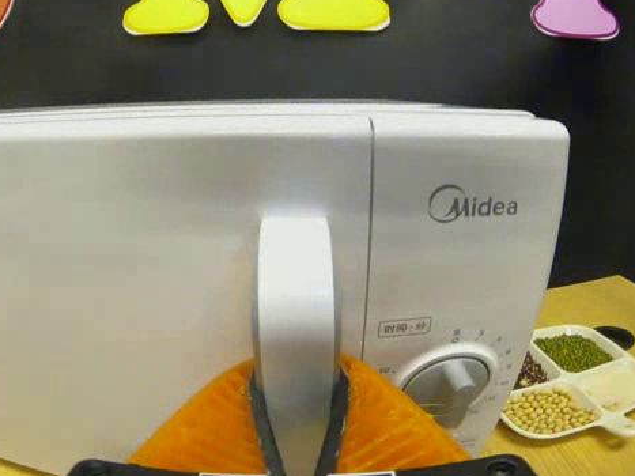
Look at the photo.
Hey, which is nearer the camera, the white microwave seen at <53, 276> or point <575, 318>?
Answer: the white microwave seen at <53, 276>
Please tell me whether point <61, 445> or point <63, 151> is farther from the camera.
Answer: point <61, 445>
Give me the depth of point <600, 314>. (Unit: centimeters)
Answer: 41.0 cm
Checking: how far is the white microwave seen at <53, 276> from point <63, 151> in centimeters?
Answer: 4.7 cm
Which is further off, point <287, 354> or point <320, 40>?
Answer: point <320, 40>
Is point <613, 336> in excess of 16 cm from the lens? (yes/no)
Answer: yes
